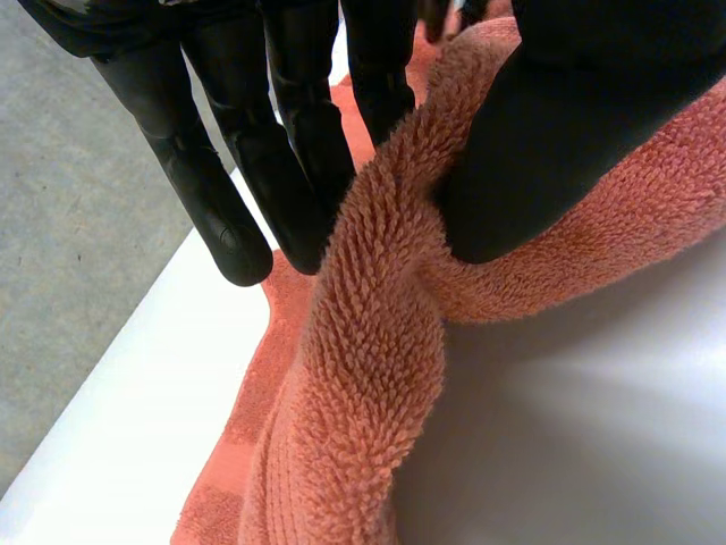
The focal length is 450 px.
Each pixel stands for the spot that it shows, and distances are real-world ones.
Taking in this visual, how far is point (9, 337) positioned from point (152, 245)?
0.210 m

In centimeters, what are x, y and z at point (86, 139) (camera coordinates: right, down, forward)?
(-37.5, -18.5, 59.6)

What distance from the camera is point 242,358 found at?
1.128ft

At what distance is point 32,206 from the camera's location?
568 mm

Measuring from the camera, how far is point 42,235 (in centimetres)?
57.8

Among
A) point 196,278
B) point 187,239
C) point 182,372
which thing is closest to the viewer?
point 182,372

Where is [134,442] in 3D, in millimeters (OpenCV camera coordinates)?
(-202, 146, 389)

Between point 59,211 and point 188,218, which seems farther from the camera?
point 188,218

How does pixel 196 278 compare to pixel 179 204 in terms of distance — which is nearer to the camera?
pixel 196 278

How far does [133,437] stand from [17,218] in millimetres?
359

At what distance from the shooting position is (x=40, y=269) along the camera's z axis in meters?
0.580

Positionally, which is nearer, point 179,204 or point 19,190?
point 19,190

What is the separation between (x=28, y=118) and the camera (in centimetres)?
55.7

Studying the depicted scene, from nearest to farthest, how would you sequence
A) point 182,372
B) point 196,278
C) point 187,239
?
point 182,372, point 196,278, point 187,239

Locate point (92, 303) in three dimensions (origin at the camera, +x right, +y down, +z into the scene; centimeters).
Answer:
(-38.2, 3.9, 62.1)

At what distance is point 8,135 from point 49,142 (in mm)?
41

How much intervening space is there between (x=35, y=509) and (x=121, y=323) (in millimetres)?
250

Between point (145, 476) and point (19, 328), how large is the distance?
372mm

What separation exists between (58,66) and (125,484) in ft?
1.731

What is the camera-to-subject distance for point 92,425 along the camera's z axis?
1.624 ft

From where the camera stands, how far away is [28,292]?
0.575m

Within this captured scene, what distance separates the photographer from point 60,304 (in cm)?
59.8

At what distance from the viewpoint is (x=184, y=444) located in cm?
32.9
